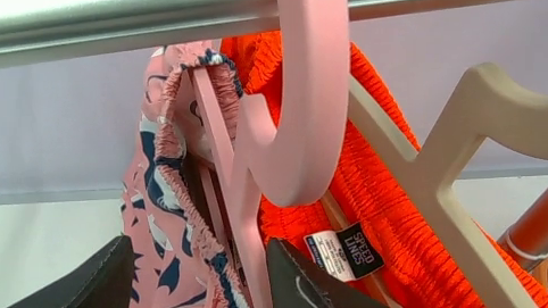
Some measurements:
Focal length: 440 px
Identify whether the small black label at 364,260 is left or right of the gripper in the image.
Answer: right
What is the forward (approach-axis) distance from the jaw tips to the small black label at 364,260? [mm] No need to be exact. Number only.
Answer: 46
